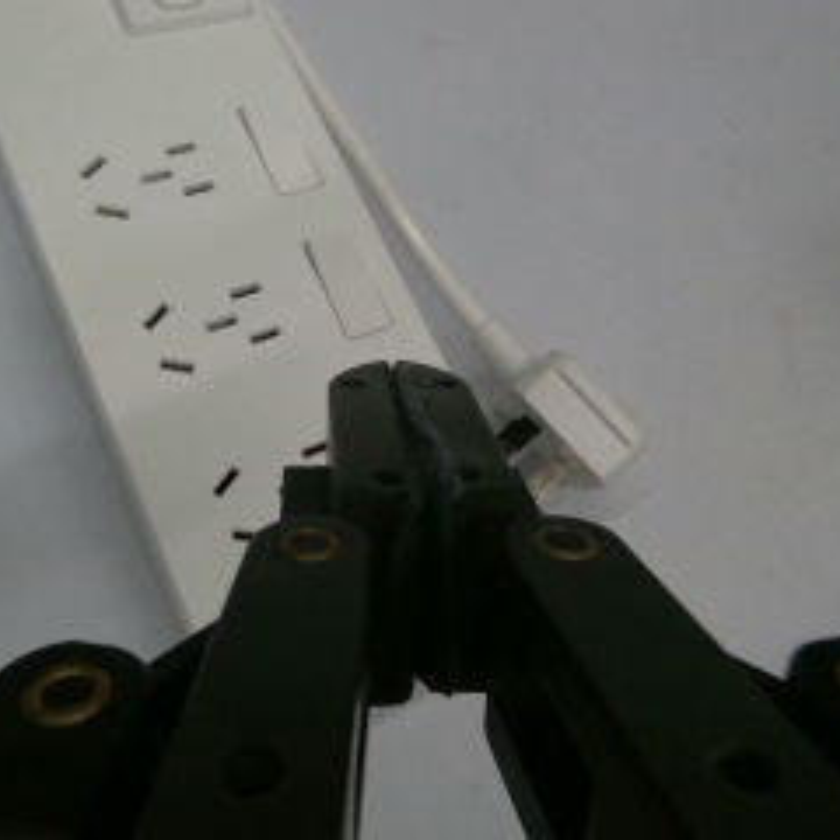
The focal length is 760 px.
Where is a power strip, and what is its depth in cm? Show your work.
Position in the image: (218, 267)
Endpoints: (64, 316), (360, 198)
Apparent size = sqrt((360 - 64)^2 + (316 - 198)^2) = 319 px
Actual size ≈ 8.3 cm
Depth = focal length * actual size / apparent size = 760 * 8.3 / 319 = 19.8 cm
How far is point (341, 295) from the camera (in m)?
0.20
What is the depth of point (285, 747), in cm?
5.3
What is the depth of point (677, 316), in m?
0.25
